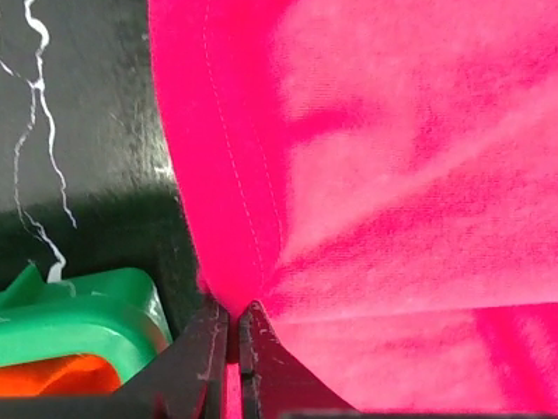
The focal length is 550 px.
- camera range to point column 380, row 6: 16 cm
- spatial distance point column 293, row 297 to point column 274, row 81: 7 cm
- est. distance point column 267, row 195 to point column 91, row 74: 7 cm
